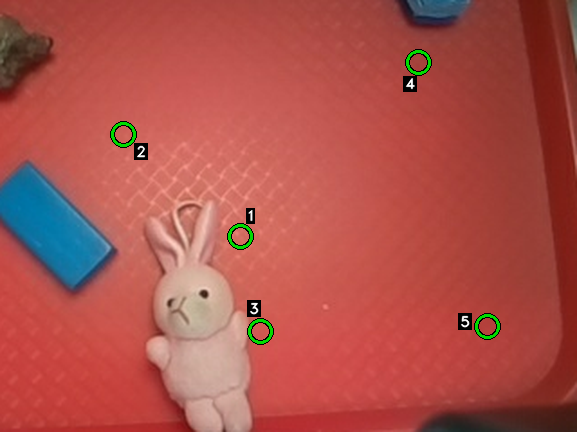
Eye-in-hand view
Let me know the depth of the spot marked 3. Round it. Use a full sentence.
Relative to the camera, the spot marked 3 sits at a depth of 28 centimetres.
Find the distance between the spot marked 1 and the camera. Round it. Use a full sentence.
From where the picture was taken, the spot marked 1 is about 29 centimetres away.
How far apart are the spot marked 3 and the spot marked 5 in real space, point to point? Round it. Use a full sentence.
The spot marked 3 and the spot marked 5 are 11 centimetres apart.
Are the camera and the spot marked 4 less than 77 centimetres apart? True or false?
True.
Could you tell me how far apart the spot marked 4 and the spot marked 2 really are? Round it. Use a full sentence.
In the real scene, the spot marked 4 and the spot marked 2 are separated by 15 centimetres, point to point.
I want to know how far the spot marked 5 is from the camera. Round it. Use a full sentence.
The spot marked 5 appears at a camera distance of 30 centimetres.
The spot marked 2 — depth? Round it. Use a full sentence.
In this image, the depth of the spot marked 2 is roughly 29 centimetres.
